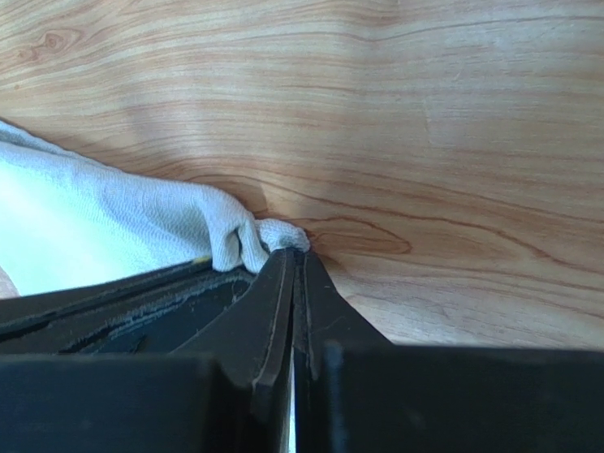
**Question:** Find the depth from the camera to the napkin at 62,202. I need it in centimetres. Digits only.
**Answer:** 20.9

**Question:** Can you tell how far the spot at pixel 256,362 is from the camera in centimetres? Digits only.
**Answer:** 7.4

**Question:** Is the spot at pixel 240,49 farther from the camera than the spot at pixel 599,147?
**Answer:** yep

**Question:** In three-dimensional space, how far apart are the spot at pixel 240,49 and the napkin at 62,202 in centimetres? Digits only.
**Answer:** 11.8

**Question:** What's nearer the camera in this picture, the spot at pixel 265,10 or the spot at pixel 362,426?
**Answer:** spot at pixel 362,426

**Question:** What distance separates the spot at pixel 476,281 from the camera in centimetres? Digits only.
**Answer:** 12.1

